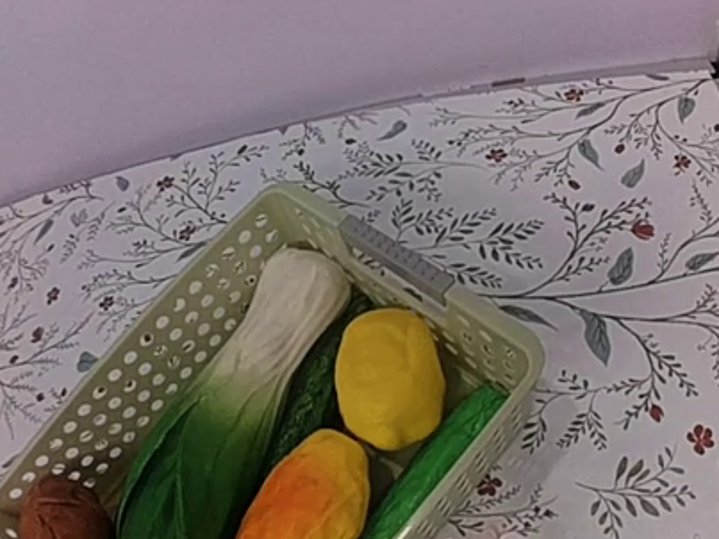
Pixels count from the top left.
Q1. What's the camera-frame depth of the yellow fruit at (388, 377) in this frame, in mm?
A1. 314

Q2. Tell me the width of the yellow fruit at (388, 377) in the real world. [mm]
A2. 57

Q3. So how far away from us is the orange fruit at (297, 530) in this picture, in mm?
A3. 277

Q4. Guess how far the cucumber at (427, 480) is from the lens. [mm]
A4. 295

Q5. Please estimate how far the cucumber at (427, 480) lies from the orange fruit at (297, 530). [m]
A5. 0.069

